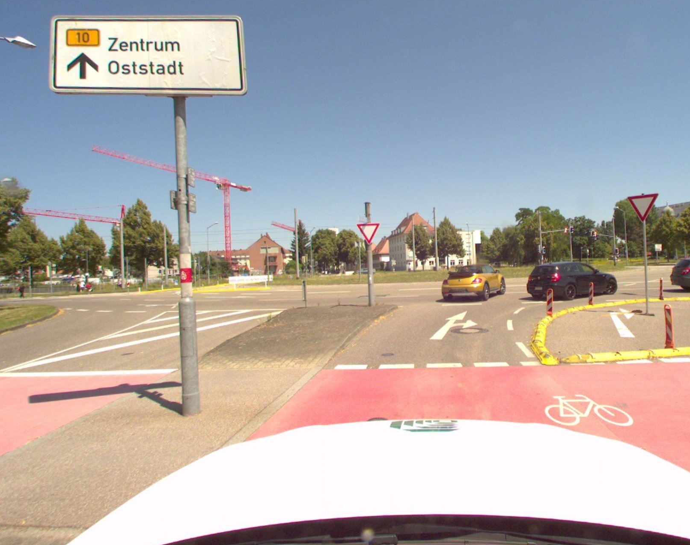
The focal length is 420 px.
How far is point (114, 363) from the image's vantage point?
333 inches

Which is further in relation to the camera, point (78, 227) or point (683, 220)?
point (78, 227)

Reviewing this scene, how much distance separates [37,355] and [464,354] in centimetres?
942

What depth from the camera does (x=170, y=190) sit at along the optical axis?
478 centimetres

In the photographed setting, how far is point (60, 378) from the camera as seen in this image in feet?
25.1

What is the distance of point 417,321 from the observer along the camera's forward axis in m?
10.8

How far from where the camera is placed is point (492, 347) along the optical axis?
7014 millimetres

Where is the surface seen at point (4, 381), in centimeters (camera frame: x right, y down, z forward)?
(-535, 172, 786)

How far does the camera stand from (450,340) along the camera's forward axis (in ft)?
25.7

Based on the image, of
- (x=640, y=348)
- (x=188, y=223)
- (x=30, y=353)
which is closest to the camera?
(x=188, y=223)

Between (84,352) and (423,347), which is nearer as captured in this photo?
(423,347)

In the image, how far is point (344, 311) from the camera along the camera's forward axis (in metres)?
13.1

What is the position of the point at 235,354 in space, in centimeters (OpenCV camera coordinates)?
(-183, 142, 780)

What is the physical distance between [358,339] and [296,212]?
44430 millimetres

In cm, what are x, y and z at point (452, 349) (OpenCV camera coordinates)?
(190, 133, 699)

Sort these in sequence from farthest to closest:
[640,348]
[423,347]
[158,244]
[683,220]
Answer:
[158,244] → [683,220] → [423,347] → [640,348]

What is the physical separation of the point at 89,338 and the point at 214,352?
696 cm

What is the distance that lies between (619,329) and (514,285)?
45.9 feet

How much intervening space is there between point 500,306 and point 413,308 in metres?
2.96

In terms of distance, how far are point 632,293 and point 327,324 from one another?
40.6ft

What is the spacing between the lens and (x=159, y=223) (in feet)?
262

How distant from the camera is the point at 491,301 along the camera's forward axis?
591 inches
